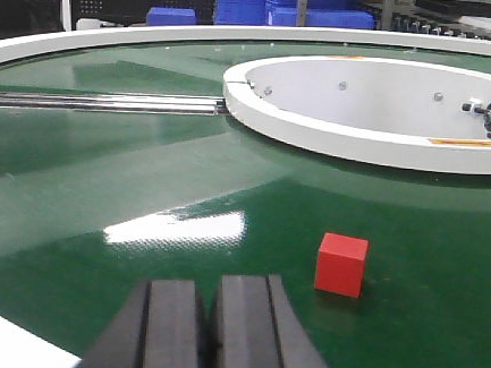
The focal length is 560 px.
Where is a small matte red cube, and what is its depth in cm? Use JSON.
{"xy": [341, 254], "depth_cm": 43.4}
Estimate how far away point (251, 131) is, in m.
0.840
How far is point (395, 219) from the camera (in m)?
0.576
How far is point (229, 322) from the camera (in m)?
0.100
